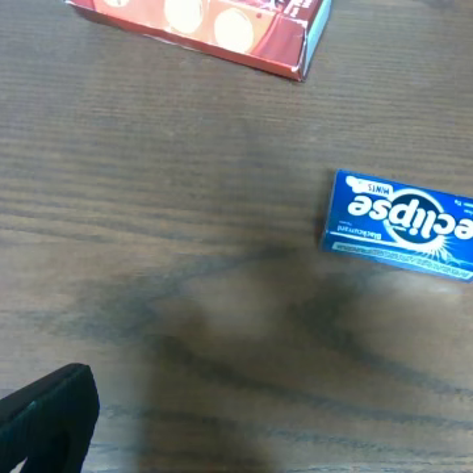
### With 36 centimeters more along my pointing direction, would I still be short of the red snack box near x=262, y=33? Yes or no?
No.

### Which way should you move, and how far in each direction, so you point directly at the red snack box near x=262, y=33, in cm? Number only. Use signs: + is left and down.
(+1.4, -7.0)

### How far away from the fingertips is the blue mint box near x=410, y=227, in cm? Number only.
12.4

